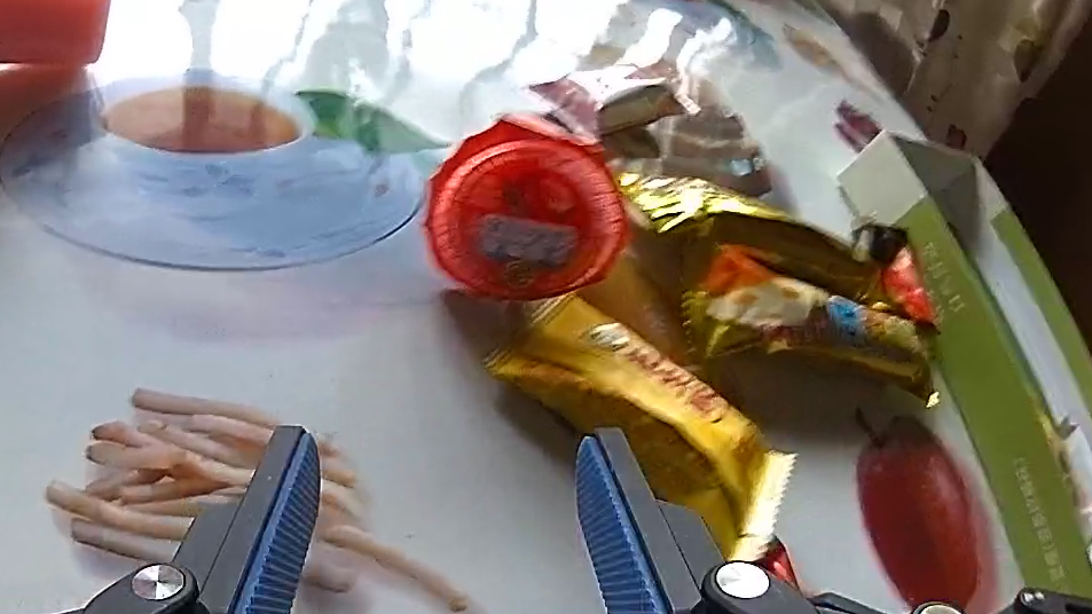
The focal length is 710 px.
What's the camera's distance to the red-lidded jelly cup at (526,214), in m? Estimated at 0.161 m.
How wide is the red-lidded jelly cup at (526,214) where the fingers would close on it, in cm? The red-lidded jelly cup at (526,214): about 4.5 cm.
